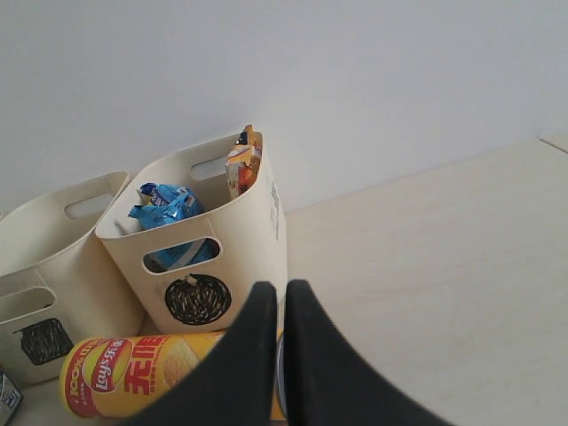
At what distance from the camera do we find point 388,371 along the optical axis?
0.36 metres

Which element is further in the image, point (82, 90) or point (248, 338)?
point (82, 90)

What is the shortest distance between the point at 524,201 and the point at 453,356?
24.8 centimetres

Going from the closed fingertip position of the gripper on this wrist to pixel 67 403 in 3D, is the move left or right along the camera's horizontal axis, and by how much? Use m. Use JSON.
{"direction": "left", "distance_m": 0.184}

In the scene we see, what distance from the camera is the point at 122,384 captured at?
0.36m

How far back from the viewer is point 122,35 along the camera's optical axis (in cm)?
56.0

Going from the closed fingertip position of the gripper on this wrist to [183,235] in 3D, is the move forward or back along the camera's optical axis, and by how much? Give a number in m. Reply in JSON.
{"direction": "forward", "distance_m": 0.288}

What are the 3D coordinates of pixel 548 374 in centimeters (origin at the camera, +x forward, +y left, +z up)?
(31.9, -19.2, -13.0)

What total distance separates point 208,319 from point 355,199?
0.959ft

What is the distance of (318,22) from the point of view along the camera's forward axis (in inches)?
22.02

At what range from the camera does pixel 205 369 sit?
0.07 m

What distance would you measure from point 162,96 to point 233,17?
142 millimetres

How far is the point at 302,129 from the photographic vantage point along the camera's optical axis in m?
0.62

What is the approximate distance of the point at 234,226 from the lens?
0.41 metres

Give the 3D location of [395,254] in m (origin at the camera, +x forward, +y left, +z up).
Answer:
(0.501, -0.129, -0.068)

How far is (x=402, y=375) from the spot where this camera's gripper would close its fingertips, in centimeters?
27.9

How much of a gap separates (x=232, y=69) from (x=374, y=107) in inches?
7.95

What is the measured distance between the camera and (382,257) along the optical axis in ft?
1.65

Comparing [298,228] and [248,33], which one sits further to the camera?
[298,228]

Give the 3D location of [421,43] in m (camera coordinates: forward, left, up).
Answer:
(0.576, -0.181, 0.199)

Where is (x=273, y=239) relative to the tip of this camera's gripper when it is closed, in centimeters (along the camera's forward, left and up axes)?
(35.9, 0.9, -1.7)

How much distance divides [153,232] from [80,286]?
0.11m

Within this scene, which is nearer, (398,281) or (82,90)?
(398,281)

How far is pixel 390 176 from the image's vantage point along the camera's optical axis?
65.9cm

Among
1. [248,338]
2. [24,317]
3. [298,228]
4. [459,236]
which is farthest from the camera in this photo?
[298,228]

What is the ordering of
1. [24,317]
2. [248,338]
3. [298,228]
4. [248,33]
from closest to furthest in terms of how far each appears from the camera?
[248,338] → [24,317] → [248,33] → [298,228]

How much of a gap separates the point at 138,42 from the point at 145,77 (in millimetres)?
45
